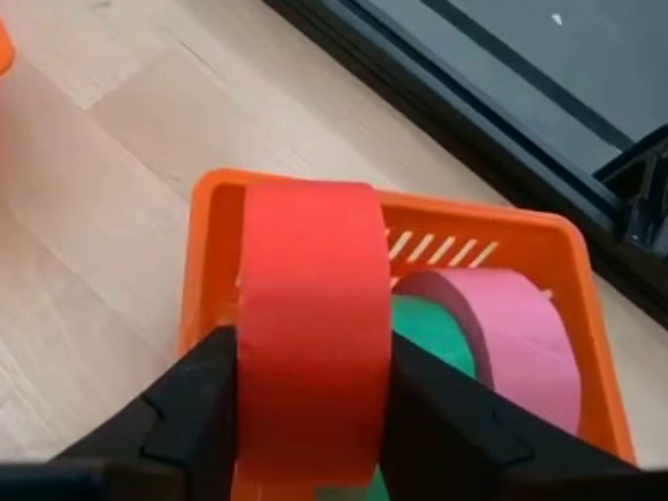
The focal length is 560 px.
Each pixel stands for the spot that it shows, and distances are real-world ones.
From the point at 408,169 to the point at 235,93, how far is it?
78 millimetres

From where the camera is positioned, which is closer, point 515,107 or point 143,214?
point 143,214

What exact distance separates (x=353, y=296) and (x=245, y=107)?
153mm

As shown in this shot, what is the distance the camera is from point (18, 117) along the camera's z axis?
189 millimetres

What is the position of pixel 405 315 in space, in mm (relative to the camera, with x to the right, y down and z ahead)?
(17, 16, 144)

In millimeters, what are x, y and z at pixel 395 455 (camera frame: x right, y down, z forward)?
(9, 32, 90)

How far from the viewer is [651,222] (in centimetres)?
23.4

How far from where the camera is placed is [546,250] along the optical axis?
6.82 inches

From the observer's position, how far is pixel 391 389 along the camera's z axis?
0.089 metres

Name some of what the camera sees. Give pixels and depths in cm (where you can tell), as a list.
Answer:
- red tape roll (310, 278): 9.1 cm
- green roll (431, 338)
- small orange basket (517, 229): 16.9 cm
- pink roll (508, 338): 14.4 cm

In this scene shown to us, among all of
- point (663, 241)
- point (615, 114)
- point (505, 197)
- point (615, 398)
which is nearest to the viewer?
point (615, 398)

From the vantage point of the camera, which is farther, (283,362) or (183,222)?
(183,222)

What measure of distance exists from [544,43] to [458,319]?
176.0cm

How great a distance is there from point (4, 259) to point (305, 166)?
11.5 centimetres

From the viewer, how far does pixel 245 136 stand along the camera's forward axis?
21.8 cm

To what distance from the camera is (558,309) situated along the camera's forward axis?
17.1 centimetres

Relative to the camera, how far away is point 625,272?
24.3 cm

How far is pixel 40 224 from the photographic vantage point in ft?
0.580
